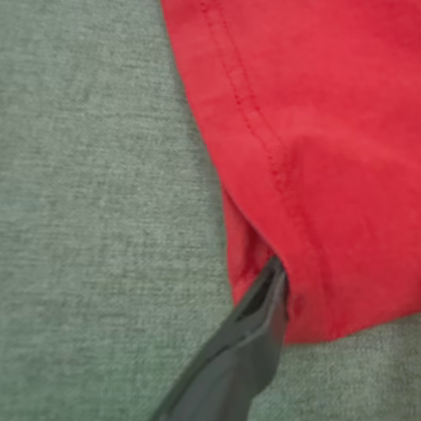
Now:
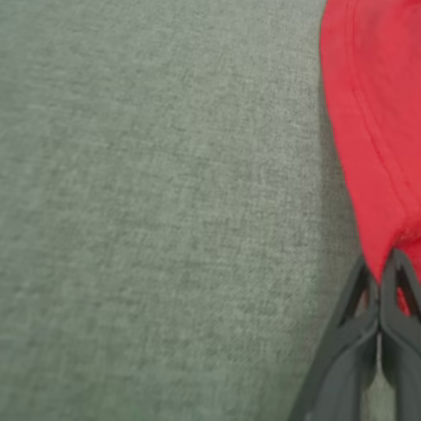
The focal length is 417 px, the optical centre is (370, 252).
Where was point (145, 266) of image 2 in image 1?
[11, 1]
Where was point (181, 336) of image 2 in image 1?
[34, 39]
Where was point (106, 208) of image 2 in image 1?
out of view
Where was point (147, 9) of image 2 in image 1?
out of view
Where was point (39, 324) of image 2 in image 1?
out of view
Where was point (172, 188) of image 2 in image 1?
out of view
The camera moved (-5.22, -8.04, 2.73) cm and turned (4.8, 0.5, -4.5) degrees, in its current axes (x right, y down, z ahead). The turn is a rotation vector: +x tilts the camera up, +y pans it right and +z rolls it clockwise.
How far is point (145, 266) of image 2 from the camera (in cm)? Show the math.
In image 1: (11, 1)
Lens distortion: too large to triangulate
Depth by eye ≈ 10.1 cm
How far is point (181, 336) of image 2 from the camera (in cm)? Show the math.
In image 1: (34, 39)
Lens distortion: too large to triangulate
Depth by eye ≈ 9.5 cm
